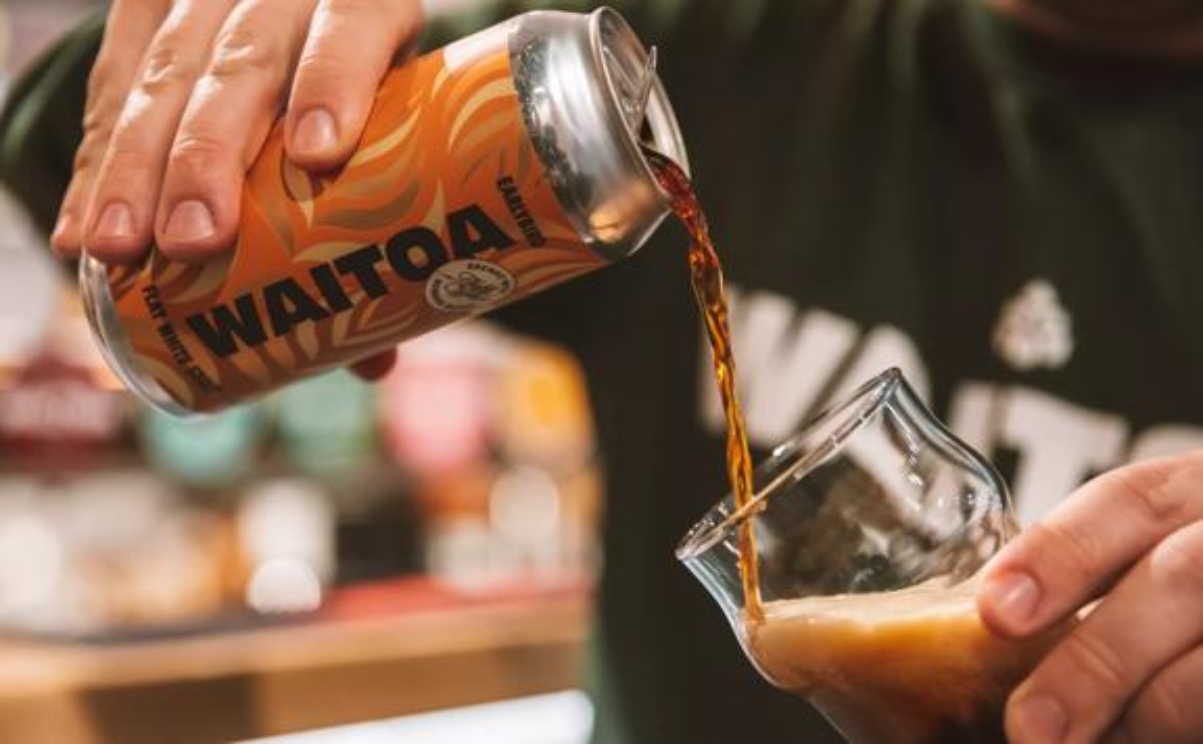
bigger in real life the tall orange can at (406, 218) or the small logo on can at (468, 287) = The tall orange can
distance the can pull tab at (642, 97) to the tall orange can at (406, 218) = 6.7cm
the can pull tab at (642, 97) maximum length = 2.3cm
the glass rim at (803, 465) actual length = 7.1cm
